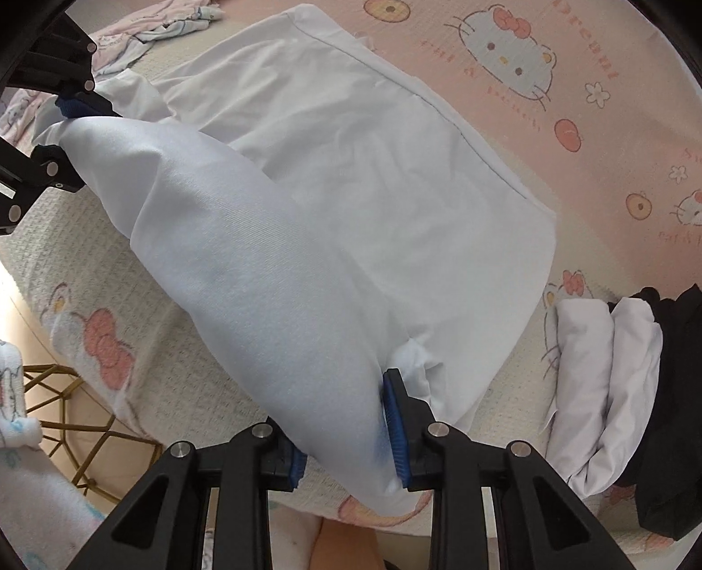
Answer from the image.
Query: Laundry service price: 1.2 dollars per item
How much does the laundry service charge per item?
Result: The laundry service charges 1.2 dollars per item.
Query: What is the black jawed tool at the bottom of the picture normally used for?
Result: Gripping and picking things up
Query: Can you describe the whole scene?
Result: Two black grippers, one at the bottom and one at the upper left, are handling a large white cloth on a surface with a pink and cream cartoon-print cover. Folded white fabric and some black fabric lie on the right, and more crumpled fabric is at the upper left. A gold-coloured wire frame can be seen below the edge on the left.
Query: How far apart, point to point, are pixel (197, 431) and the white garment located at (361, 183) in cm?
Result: Looks like 16.7 cm.
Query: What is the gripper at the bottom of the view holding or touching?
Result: A white piece of cloth
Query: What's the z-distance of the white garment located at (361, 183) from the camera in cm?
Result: 15.0 cm.
